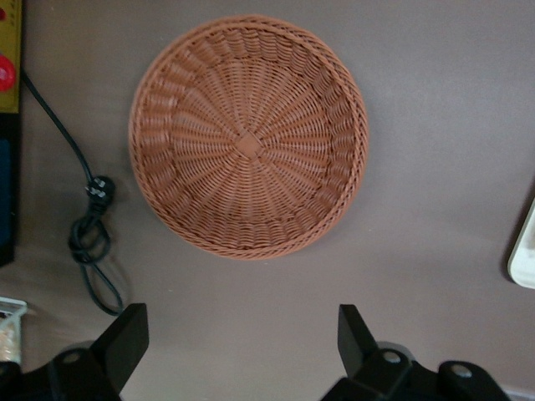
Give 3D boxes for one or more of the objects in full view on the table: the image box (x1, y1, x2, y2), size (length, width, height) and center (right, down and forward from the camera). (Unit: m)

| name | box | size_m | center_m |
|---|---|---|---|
| brown wicker basket | [130, 15, 368, 259] | [0.282, 0.282, 0.057] | [-0.023, -0.072, 0.421] |
| black power cord | [21, 70, 124, 316] | [0.358, 0.095, 0.029] | [-0.263, -0.007, 0.467] |

